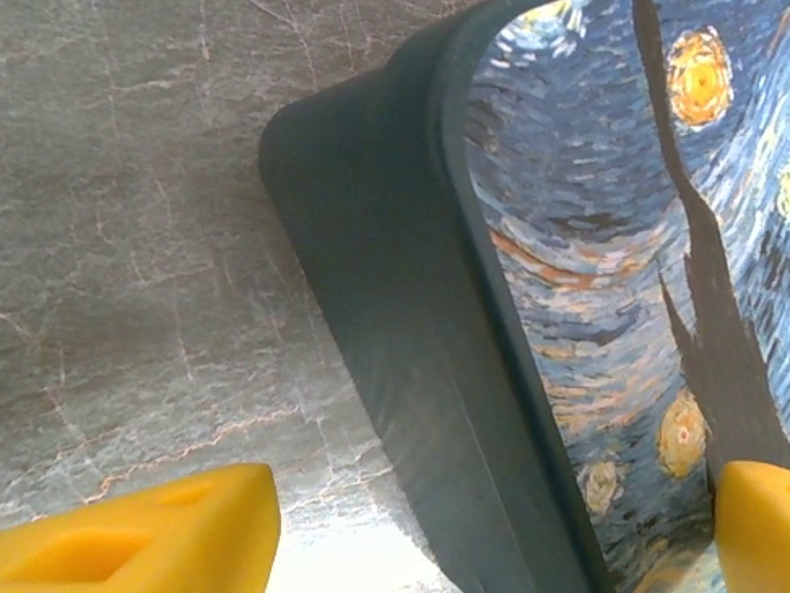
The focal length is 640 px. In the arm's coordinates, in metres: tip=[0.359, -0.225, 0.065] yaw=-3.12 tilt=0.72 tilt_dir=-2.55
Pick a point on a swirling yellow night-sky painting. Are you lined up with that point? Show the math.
Swirling yellow night-sky painting: pixel (782, 293)
Spot straight below the gripper: (492, 494)
Error right in the picture ≈ 0.039 m
Error up in the picture ≈ 0.028 m
Picture right, in the arm's axes = (cos(yaw), sin(yaw)) = (cos(-3.12), sin(-3.12)) = (-1.000, -0.022)
Picture up, in the arm's axes = (-sin(yaw), cos(yaw)) = (0.022, -1.000)
Move = error right · picture right + error up · picture up = 0.039 · (-1.000, -0.022) + 0.028 · (0.022, -1.000) = (-0.038, -0.029) m
Goal = tip + move = (0.359, -0.225) + (-0.038, -0.029) = (0.321, -0.254) m
Distance to move = √((-0.038)² + (-0.029)²) = 0.048 m
Lined up (within 0.02 m)? 0.048 ≥ 0.02, so no
